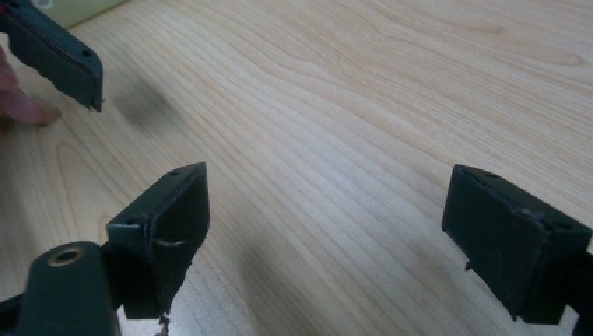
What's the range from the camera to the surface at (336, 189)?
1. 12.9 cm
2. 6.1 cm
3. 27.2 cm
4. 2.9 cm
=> 1.
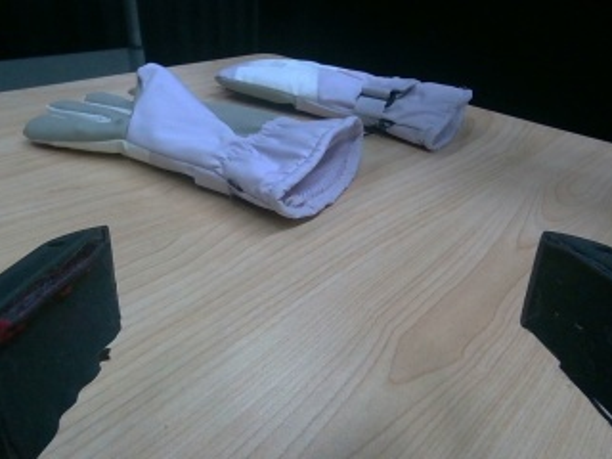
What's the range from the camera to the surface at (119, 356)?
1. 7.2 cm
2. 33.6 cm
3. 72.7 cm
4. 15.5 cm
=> 4.
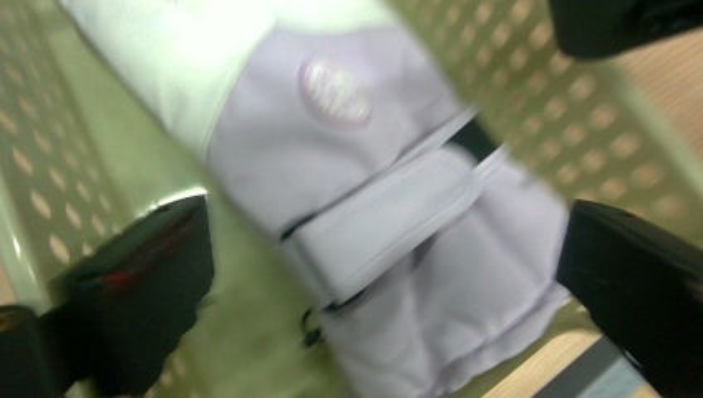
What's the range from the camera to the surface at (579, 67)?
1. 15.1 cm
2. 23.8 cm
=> 1.
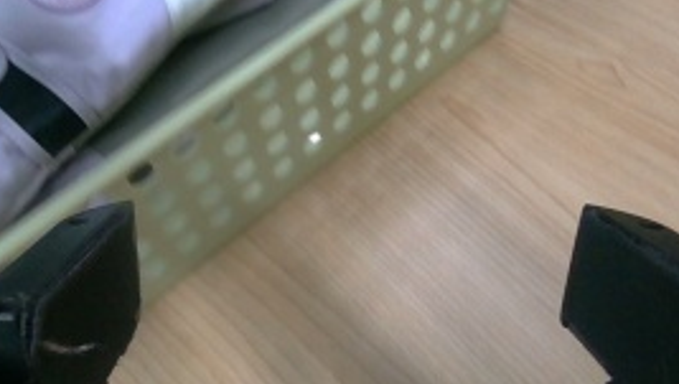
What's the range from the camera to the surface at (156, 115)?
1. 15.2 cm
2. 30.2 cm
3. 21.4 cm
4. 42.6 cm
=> 3.
